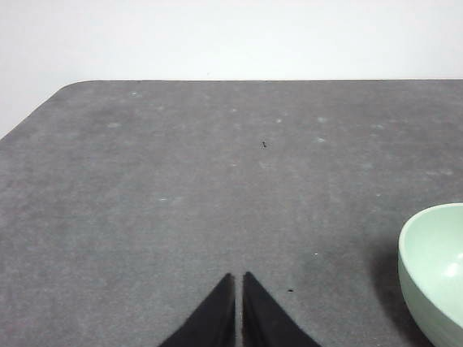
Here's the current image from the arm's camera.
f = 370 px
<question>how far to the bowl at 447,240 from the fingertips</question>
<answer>Estimated at 21.5 centimetres.</answer>
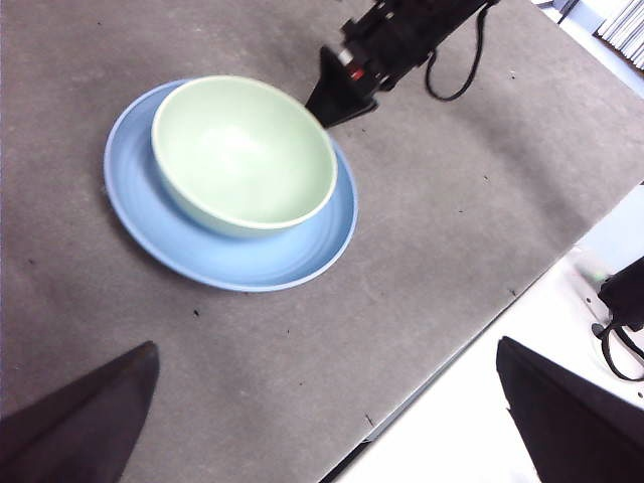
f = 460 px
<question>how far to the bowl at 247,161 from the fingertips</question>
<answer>Estimated at 33.2 centimetres.</answer>
